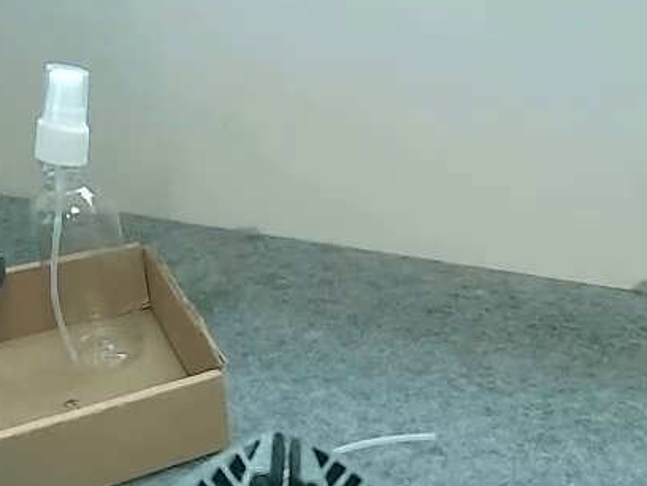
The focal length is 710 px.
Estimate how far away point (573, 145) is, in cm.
41.7
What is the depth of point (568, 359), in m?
0.38
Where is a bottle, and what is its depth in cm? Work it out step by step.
Position in the image: (72, 221)
Edges: (46, 78), (113, 365)
Span in the image = sqrt((113 - 46)^2 + (365 - 78)^2) = 295 px
Physical span ≈ 14.5 cm
Distance = focal length * physical span / span in the image = 710 * 14.5 / 295 = 34.9 cm
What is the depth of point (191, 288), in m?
0.45
